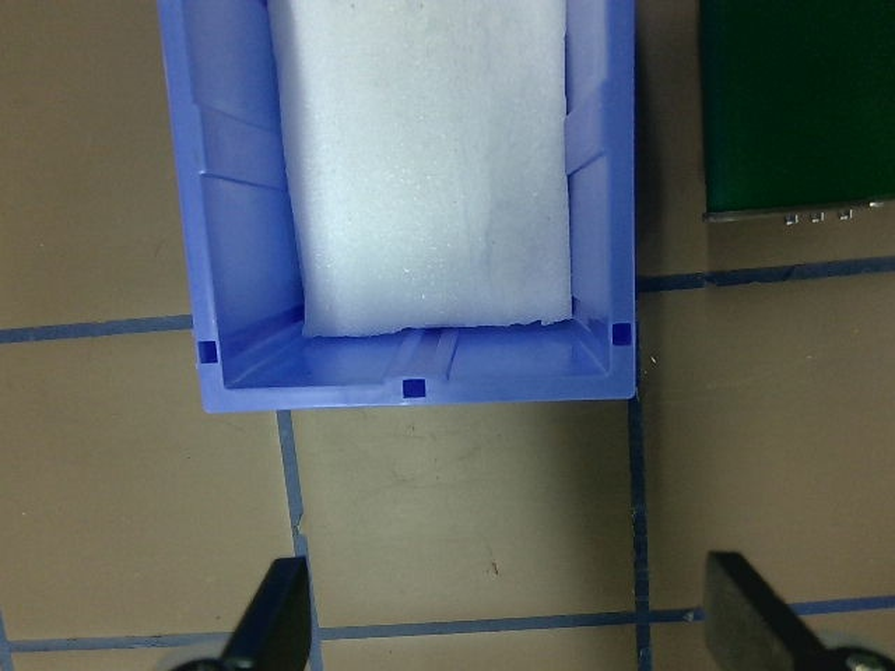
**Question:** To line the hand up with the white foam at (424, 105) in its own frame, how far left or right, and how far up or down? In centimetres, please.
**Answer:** left by 3.0 centimetres; up by 16.7 centimetres

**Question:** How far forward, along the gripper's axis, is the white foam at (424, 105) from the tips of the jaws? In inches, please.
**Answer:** roughly 9.4 inches

